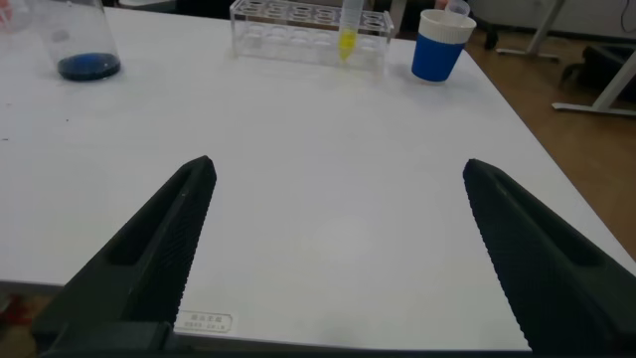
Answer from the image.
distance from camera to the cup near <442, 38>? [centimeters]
44.2 cm
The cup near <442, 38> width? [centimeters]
6.3 cm
